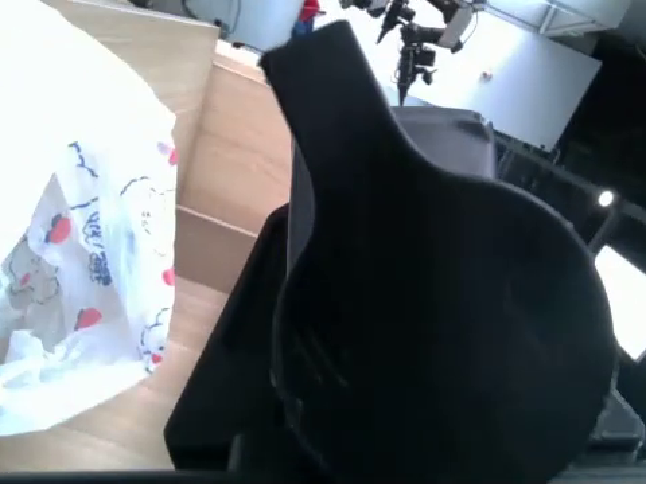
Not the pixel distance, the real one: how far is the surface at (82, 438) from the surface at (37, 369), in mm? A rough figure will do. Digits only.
183
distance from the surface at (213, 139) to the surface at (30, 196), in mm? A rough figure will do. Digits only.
586
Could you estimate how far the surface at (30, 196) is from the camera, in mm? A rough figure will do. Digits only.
246
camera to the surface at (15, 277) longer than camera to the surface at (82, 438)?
no
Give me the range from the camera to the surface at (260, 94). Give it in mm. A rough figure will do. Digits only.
782
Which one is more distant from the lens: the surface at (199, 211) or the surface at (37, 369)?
surface at (199, 211)
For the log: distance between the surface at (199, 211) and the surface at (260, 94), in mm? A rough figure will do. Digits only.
250
